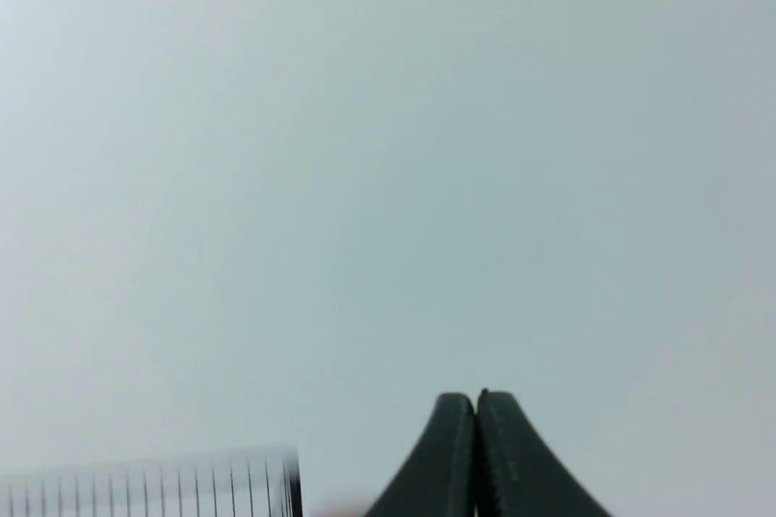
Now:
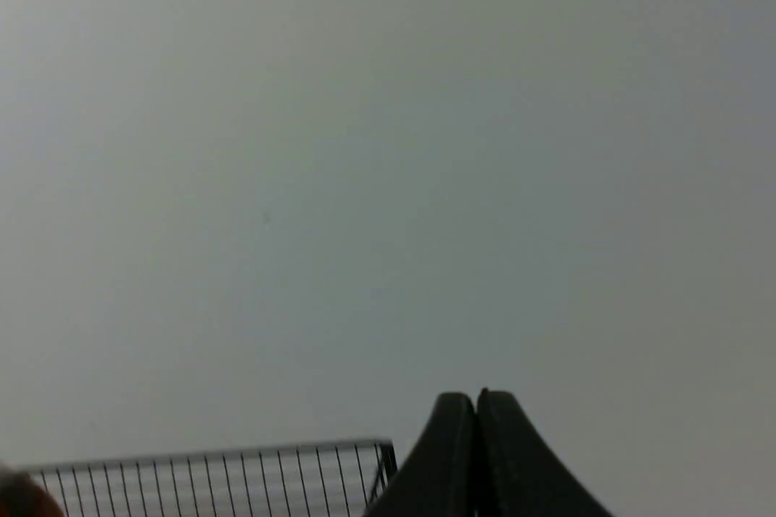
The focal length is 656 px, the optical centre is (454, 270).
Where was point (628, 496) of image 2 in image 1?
hidden
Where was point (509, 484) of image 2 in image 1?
on the gripper
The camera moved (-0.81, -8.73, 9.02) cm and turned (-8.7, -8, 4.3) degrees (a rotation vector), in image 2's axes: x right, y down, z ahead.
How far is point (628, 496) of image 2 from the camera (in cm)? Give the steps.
Match in image 1: hidden, so can't triangulate
Depth ≈ 48.5 cm
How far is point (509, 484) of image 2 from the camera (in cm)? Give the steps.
Match in image 1: it moves with the camera, so can't triangulate
Depth ≈ 8.4 cm
